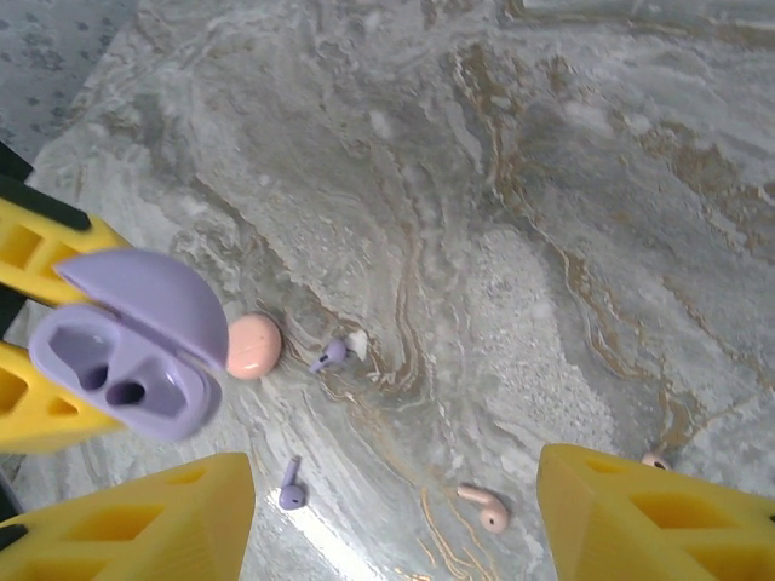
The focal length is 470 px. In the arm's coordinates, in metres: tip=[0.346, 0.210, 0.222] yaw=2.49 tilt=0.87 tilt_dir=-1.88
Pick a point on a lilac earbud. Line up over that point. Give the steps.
Lilac earbud: pixel (292, 499)
Spot straight below the gripper: (526, 465)
Offset right in the picture ~ -0.156 m
Offset up in the picture ~ -0.018 m
Picture right, in the arm's axes = (cos(yaw), sin(yaw)) = (cos(2.49), sin(2.49)) = (-0.795, 0.606)
Picture up, in the arm's axes = (-sin(yaw), cos(yaw)) = (-0.606, -0.795)
Move = offset right * picture right + offset up * picture up = -0.156 * (-0.795, 0.606) + (-0.018) * (-0.606, -0.795) = (0.135, -0.080) m
Goal = tip + move = (0.346, 0.210) + (0.135, -0.080) = (0.481, 0.130) m
Distance to move = sqrt(0.135**2 + (-0.080)**2) = 0.157 m
Lined up before moving (within 0.02 m)? 0.157 >= 0.02, so no
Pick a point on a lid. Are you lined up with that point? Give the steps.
Lid: pixel (143, 285)
Spot straight below the gripper: (526, 465)
Offset right in the picture ~ -0.054 m
Offset up in the picture ~ 0.041 m
Picture right, in the arm's axes = (cos(yaw), sin(yaw)) = (cos(2.49), sin(2.49)) = (-0.795, 0.606)
Picture up, in the arm's axes = (-sin(yaw), cos(yaw)) = (-0.606, -0.795)
Move = offset right * picture right + offset up * picture up = -0.054 * (-0.795, 0.606) + 0.041 * (-0.606, -0.795) = (0.018, -0.065) m
Goal = tip + move = (0.346, 0.210) + (0.018, -0.065) = (0.364, 0.145) m
Distance to move = sqrt(0.018**2 + (-0.065)**2) = 0.067 m
Lined up (within 0.02 m)? 0.067 >= 0.02, so no
